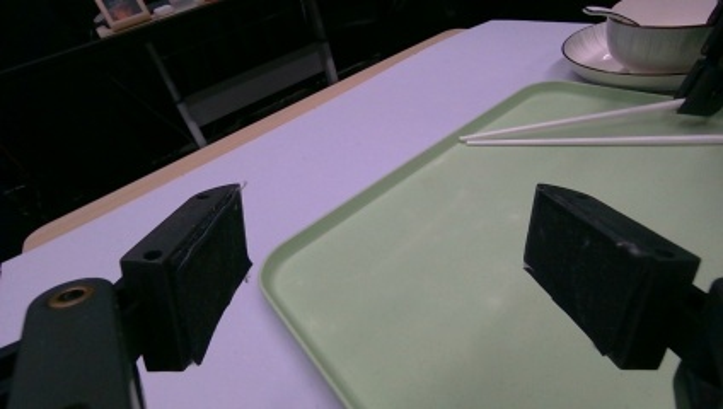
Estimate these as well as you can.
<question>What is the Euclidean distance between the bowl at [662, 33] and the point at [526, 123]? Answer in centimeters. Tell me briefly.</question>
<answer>Straight line: 12.8 centimeters.</answer>
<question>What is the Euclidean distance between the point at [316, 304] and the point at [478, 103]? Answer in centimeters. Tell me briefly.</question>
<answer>Straight line: 30.9 centimeters.</answer>
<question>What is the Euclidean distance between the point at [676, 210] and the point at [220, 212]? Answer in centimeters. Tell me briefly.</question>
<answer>Straight line: 29.7 centimeters.</answer>
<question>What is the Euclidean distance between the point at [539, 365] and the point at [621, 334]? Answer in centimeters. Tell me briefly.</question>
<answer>Straight line: 13.7 centimeters.</answer>
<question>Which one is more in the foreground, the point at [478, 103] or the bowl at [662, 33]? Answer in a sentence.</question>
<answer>The bowl at [662, 33] is in front.</answer>
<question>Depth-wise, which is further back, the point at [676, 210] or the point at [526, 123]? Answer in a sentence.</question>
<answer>It would be the point at [526, 123].</answer>
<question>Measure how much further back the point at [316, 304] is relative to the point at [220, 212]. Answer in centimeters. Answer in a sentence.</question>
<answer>The gap is 16.7 centimeters.</answer>
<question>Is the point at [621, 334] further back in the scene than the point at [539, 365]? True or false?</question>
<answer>false</answer>
